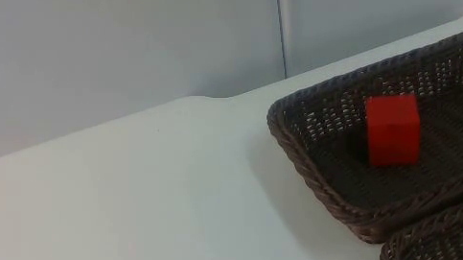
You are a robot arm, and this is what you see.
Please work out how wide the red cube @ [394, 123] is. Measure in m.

Maybe 0.049 metres.

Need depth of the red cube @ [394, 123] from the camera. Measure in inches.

21.9 inches, roughly.

